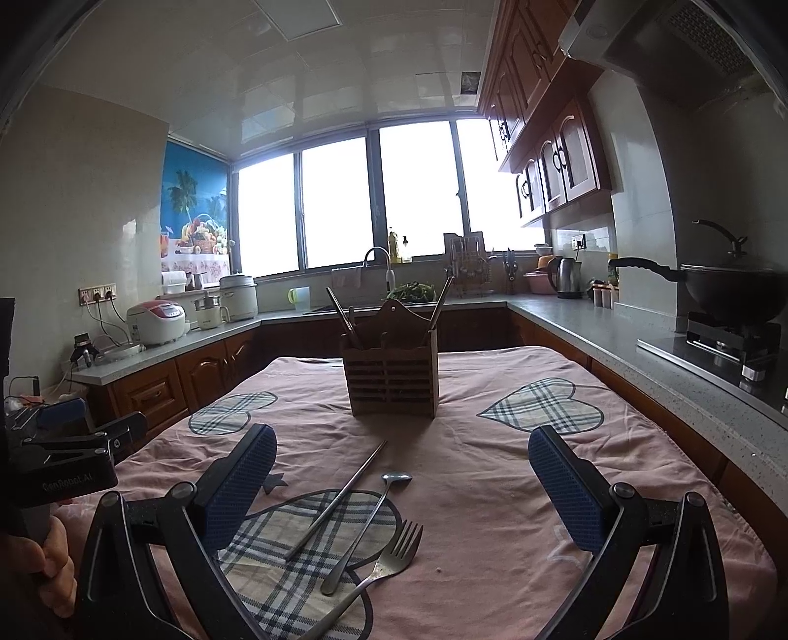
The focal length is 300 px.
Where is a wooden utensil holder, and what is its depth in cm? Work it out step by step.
Location: (391, 379)
Opposite edges: (389, 300), (389, 413)
Apparent span = 413 - 300 = 113 px
Physical span ~ 18.9 cm
Depth = focal length * physical span / apparent span = 300 * 18.9 / 113 = 50.2 cm
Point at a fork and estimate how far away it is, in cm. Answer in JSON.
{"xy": [381, 565], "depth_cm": 19.8}
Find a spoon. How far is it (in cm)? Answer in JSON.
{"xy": [367, 529], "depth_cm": 24.2}
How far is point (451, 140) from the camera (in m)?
2.02
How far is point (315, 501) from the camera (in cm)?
28.1
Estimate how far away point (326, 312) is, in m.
1.64
